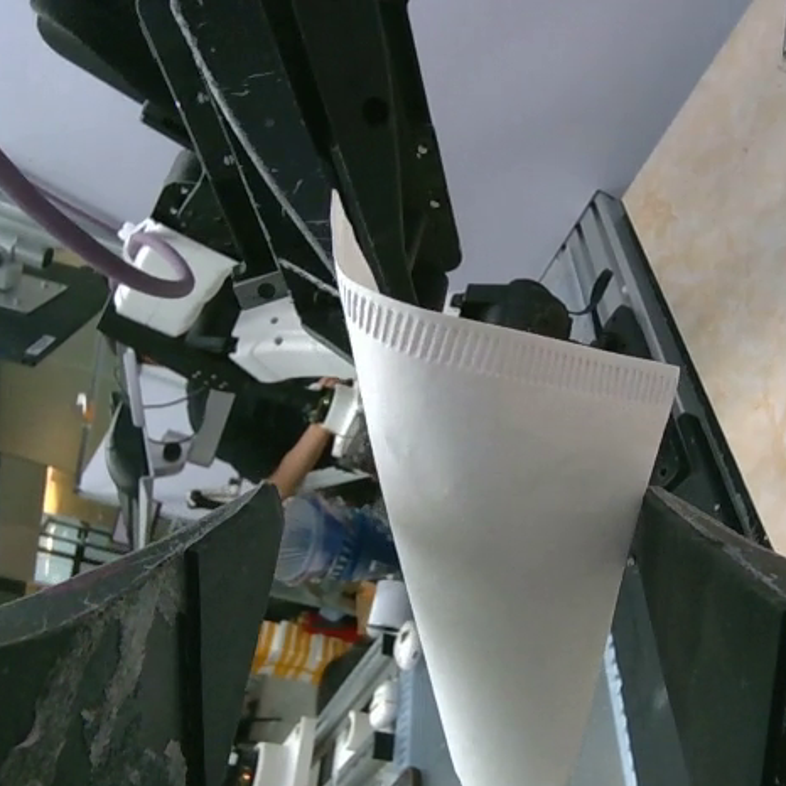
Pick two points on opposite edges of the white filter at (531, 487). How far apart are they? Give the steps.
Real span ≈ 5.4 cm
Edge pixels: (391, 516), (652, 464)
Apparent span = sqrt((652 - 391)^2 + (516 - 464)^2) = 266 px
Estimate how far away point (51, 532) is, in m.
3.872
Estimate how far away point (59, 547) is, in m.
3.899
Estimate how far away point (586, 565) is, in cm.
13.2
